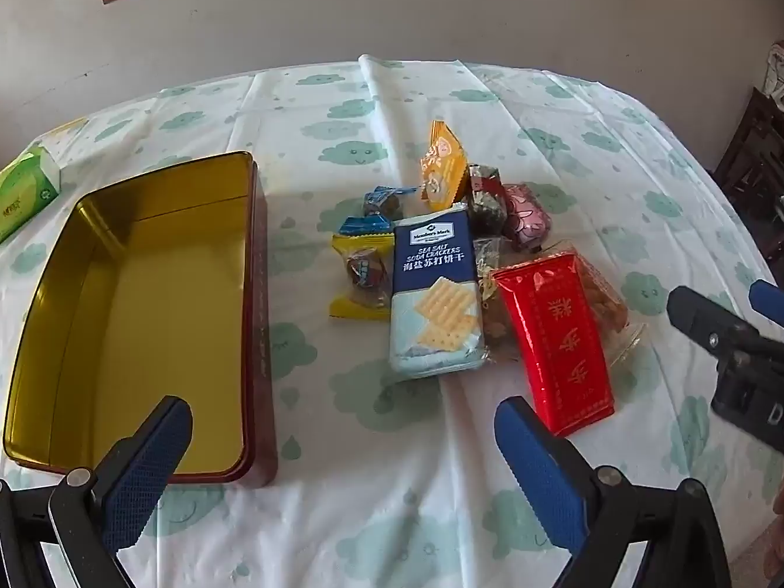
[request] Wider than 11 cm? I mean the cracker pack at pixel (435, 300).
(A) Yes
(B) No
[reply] (B) No
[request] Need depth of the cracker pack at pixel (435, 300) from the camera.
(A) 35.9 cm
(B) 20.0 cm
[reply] (B) 20.0 cm
